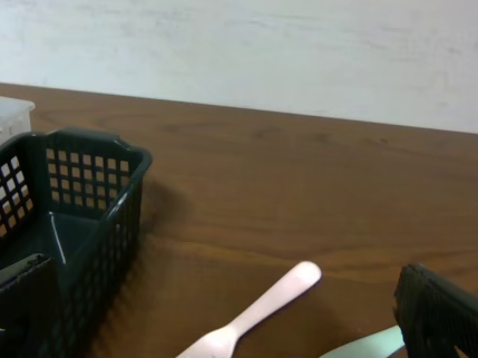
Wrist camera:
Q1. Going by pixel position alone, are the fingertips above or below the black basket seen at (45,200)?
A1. Below

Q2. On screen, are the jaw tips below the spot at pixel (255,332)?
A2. No

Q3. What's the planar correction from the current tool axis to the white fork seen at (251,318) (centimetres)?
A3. Right 2.0 cm, down 15.5 cm

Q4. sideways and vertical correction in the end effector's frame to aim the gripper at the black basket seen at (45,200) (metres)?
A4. Left 0.174 m, down 0.112 m

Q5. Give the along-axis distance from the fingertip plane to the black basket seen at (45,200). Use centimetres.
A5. 22.5 cm

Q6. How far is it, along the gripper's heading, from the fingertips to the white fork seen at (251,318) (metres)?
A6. 0.126 m

